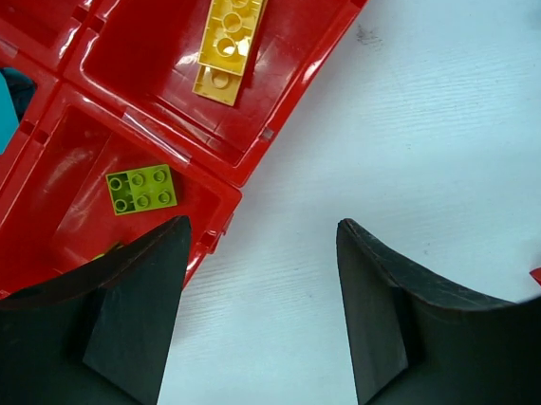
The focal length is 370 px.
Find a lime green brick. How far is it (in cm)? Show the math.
Position in the image: (143, 189)
Edges: (110, 195), (172, 184)
Span in pixels = √((172 − 110)² + (195 − 184)²) = 63 px
Actual span ≈ 4.7 cm
Distance from the camera = focal length × actual span / span in pixels = 370 × 4.7 / 63 = 27.6 cm
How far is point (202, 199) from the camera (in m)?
0.29
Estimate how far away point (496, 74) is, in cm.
28.1
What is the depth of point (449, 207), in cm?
29.6
